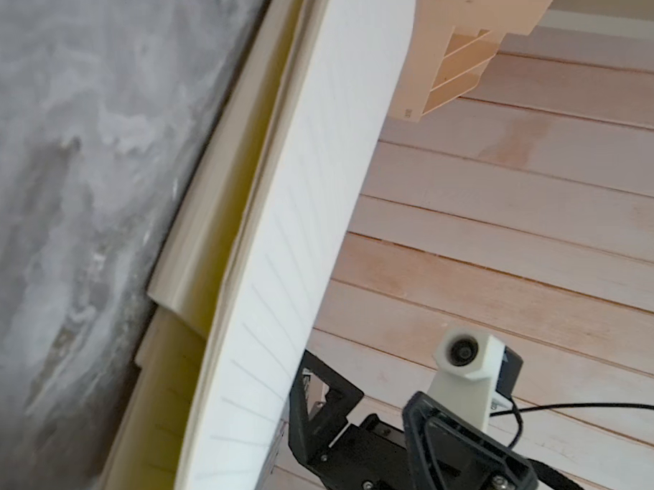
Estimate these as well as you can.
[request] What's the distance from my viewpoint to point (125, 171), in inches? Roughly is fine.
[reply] 3 inches
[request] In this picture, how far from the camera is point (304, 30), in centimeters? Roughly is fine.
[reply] 11 centimeters
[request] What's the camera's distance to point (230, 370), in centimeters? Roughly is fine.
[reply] 10 centimeters
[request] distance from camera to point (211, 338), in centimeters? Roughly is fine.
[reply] 10 centimeters
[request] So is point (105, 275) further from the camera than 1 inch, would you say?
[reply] Yep
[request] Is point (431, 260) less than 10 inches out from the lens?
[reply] Nope
